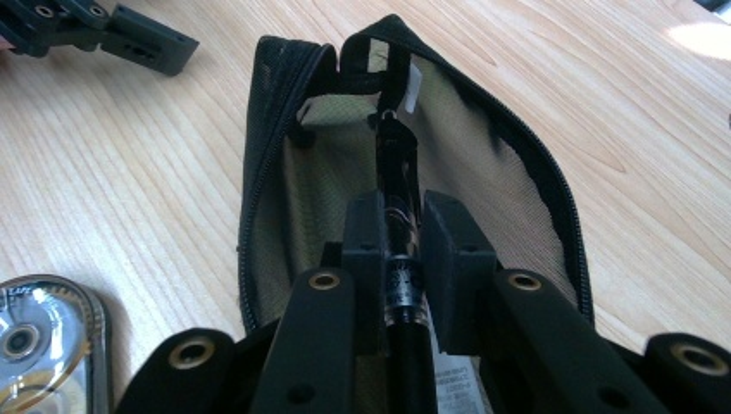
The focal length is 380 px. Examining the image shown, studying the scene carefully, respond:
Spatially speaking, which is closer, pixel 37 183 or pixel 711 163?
pixel 37 183

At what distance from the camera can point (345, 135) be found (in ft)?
0.645

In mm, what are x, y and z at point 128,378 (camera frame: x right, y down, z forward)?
(-90, 65, 141)

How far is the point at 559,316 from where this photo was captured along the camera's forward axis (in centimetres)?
6.2

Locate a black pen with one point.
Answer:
[397, 185]

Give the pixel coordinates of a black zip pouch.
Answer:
(414, 130)

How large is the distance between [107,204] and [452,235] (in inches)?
6.47

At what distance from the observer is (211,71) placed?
0.213 metres

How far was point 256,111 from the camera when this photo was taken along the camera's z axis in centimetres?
12.6

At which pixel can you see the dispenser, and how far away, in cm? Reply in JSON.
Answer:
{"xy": [42, 340], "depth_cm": 13.2}

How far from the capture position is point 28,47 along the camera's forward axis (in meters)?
0.147

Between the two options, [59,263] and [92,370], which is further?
[59,263]

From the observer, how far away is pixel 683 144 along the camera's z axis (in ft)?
0.733

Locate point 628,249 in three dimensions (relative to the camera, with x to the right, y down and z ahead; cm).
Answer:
(13.3, 2.2, 18.7)

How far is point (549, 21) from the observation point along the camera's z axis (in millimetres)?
263

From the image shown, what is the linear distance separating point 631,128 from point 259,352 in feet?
0.826

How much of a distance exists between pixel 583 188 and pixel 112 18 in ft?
0.809

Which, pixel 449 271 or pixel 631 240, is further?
pixel 631 240

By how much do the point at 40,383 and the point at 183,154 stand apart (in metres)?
0.107

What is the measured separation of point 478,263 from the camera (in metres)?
0.075
